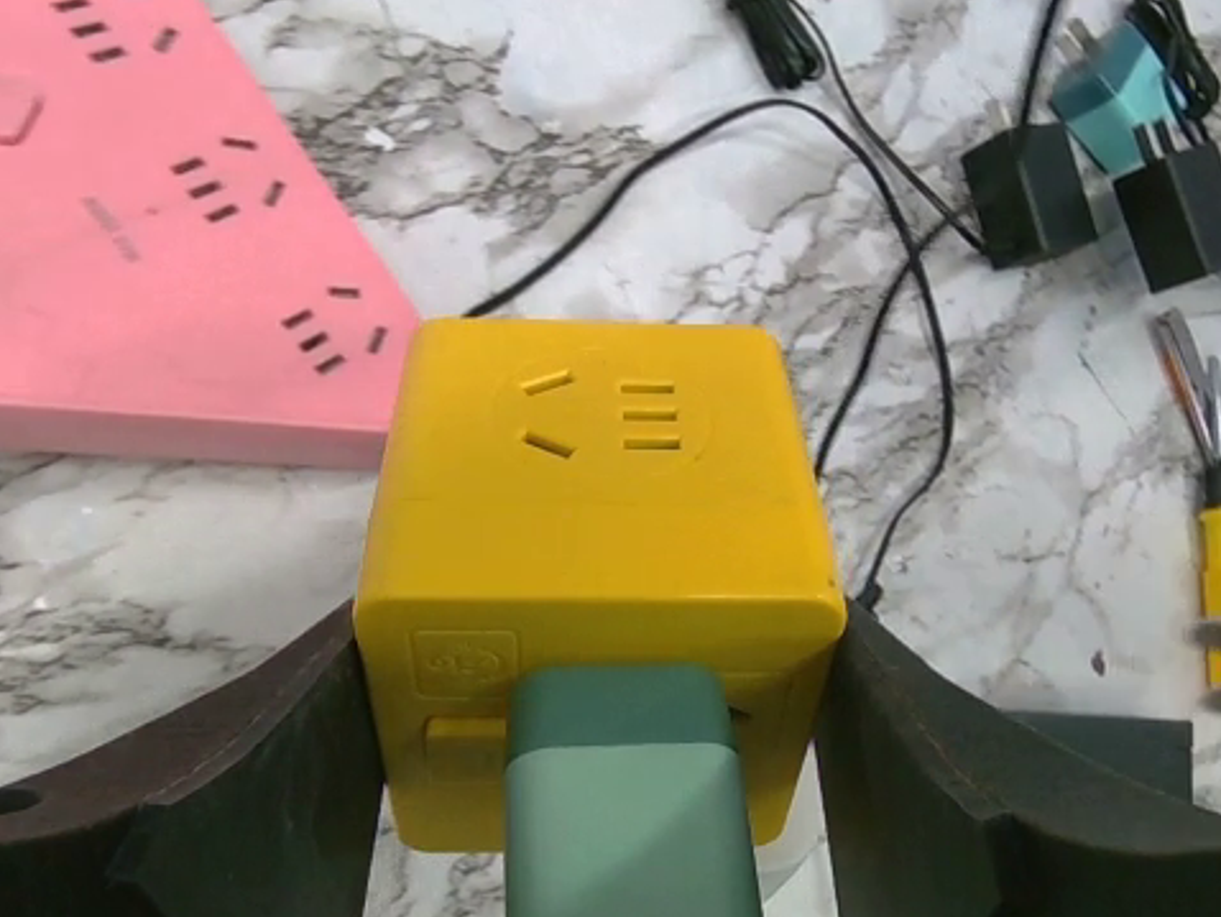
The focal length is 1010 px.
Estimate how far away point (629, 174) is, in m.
0.320
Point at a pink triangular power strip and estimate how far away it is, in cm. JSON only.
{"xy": [83, 197], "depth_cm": 21.2}
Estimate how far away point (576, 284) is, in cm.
30.7
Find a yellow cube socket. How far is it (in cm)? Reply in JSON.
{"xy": [593, 504], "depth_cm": 12.5}
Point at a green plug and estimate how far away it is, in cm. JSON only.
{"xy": [632, 887], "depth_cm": 10.1}
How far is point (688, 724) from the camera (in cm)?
11.5
